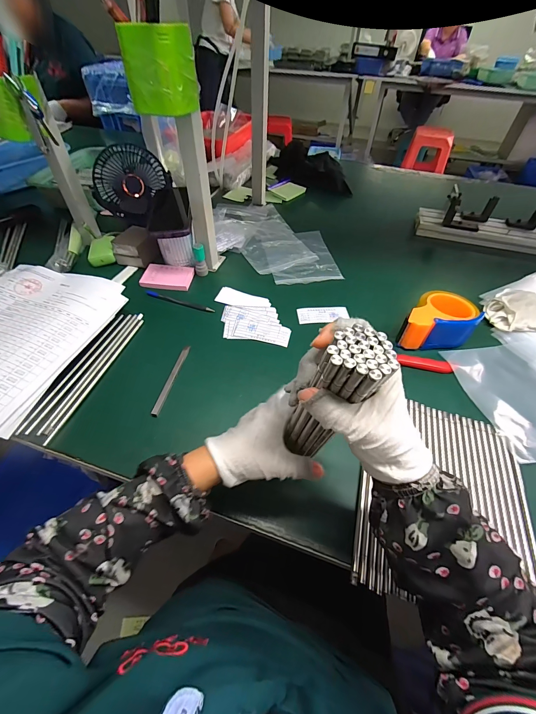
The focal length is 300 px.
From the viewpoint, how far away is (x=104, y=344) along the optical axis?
502mm

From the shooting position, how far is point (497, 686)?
0.20 meters

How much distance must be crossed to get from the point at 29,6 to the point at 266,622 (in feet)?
6.41

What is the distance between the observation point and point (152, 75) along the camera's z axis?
0.36m

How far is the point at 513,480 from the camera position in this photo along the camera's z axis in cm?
37.9

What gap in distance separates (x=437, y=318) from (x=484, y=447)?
0.662 feet

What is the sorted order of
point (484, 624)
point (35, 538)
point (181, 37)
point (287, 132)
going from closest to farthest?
point (484, 624) < point (35, 538) < point (181, 37) < point (287, 132)

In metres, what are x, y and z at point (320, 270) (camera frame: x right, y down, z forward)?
(0.113, -0.187, 0.661)

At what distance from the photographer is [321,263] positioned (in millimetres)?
683

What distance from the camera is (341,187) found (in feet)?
2.95

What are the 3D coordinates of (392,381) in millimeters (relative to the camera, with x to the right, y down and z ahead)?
(92, 18, 223)

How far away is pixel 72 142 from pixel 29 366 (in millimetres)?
1362

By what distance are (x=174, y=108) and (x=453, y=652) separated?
618 millimetres

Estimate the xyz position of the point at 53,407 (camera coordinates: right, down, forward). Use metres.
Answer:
(-0.301, 0.071, 0.427)

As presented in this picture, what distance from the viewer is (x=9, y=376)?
1.336 feet

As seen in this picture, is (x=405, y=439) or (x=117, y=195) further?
(x=117, y=195)

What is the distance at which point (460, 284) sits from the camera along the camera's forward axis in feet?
2.70

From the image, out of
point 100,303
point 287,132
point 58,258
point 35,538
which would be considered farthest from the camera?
point 287,132

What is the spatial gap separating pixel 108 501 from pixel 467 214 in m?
0.95

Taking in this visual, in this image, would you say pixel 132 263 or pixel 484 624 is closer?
pixel 484 624

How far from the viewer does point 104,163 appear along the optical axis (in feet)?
2.04

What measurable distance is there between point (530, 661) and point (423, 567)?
0.07 metres
